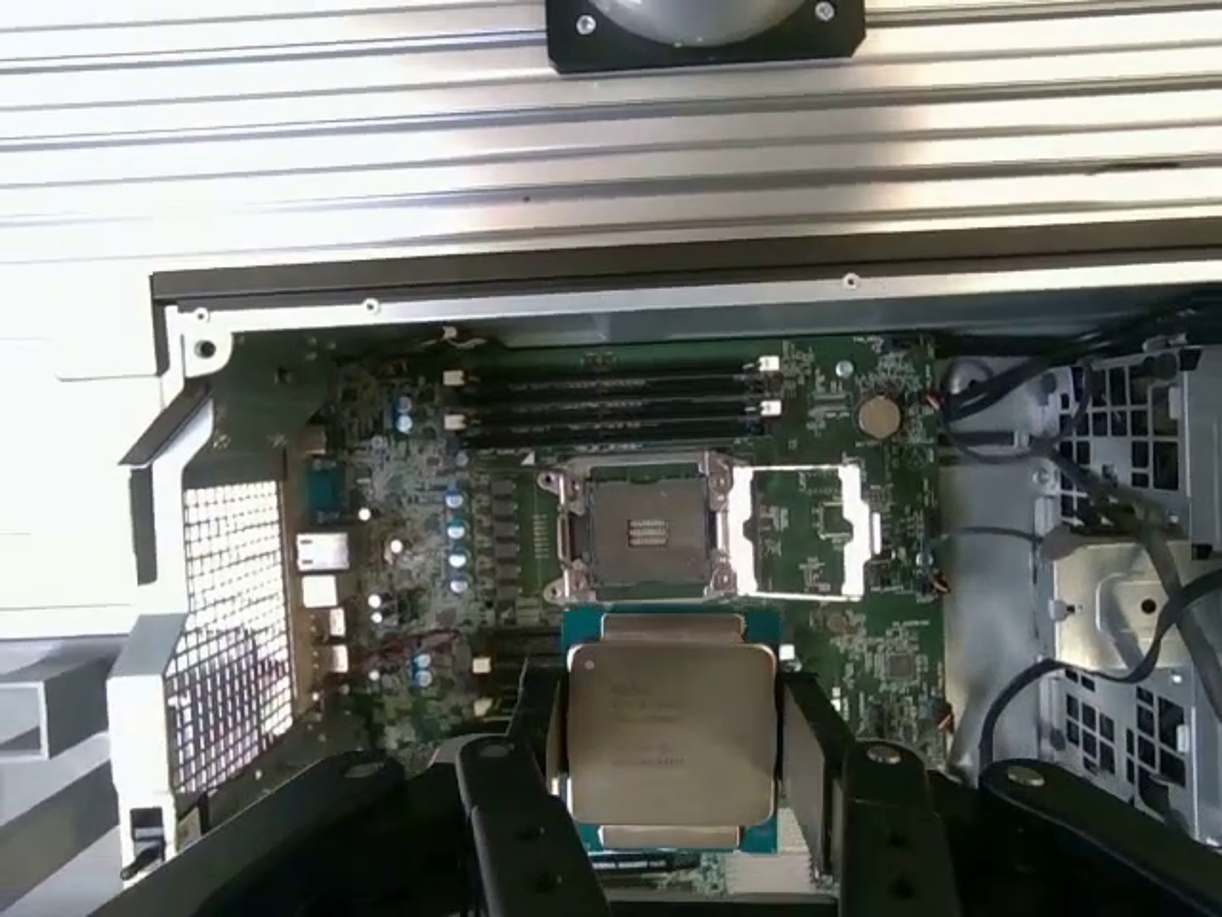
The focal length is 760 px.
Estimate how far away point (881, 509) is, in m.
0.368
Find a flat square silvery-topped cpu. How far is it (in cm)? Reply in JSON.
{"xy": [671, 742], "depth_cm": 15.5}
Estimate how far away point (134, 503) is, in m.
0.235
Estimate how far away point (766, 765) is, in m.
0.155
